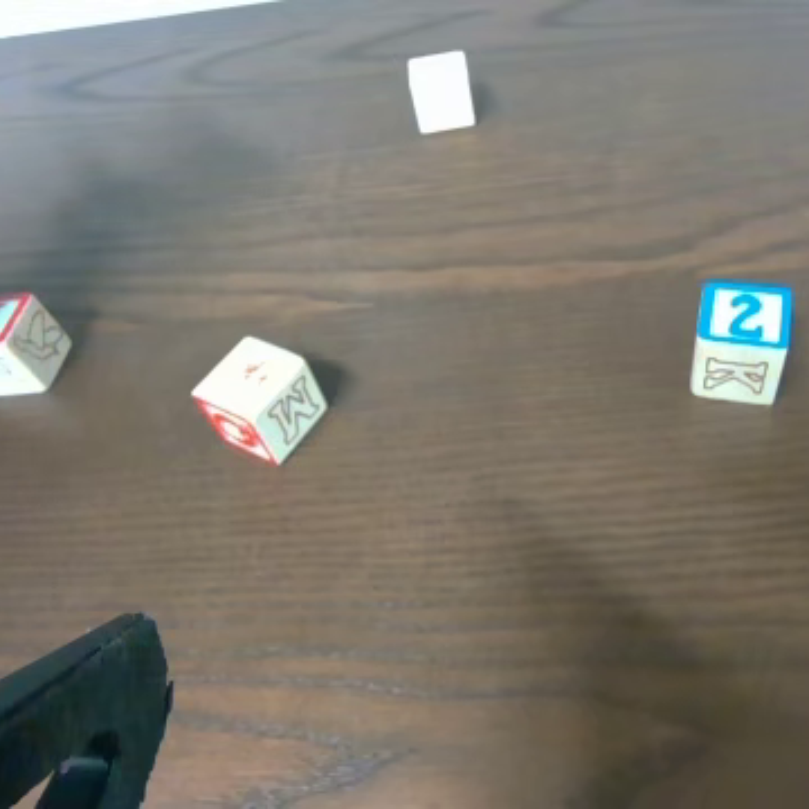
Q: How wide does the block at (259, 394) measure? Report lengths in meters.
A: Something like 0.039 m.
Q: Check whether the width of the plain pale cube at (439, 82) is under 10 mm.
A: Nope.
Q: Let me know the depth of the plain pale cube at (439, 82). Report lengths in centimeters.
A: That's 38.6 cm.
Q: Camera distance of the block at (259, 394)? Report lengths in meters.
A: Roughly 0.252 m from the viewpoint.
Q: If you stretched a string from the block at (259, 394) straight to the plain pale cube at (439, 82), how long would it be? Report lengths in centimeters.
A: Around 22.0 cm.
